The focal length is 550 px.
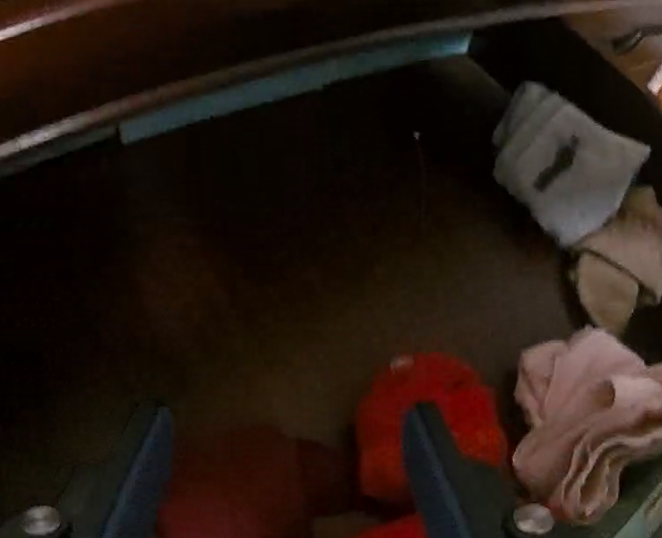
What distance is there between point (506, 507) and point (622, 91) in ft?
0.910

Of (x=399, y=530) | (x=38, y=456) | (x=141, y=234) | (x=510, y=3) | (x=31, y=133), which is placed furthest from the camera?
(x=141, y=234)

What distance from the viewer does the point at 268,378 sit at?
9.01 inches

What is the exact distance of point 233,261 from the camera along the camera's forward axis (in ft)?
0.847

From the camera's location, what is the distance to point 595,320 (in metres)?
0.262

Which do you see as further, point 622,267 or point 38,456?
point 622,267

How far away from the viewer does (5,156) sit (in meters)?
0.138

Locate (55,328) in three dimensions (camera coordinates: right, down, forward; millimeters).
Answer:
(-122, 26, 221)

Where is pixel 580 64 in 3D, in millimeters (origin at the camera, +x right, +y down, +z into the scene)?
(154, -124, 293)

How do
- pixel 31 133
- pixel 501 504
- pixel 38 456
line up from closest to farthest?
1. pixel 501 504
2. pixel 31 133
3. pixel 38 456

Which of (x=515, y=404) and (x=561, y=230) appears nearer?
(x=515, y=404)

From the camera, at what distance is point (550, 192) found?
0.923 ft

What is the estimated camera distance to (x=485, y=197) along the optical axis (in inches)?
12.18

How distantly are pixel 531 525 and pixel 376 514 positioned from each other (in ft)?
0.451

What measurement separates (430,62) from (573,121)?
0.128 metres

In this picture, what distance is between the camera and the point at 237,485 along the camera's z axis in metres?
0.181

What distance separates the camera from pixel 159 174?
0.903 feet

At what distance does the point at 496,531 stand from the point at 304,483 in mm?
129

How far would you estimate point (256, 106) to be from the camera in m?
0.313

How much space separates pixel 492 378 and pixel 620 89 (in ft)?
0.603

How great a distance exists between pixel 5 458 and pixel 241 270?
0.450 ft

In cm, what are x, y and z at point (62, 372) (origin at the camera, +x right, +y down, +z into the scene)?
(-11.4, 4.4, 21.0)

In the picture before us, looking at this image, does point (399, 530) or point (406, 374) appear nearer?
point (399, 530)
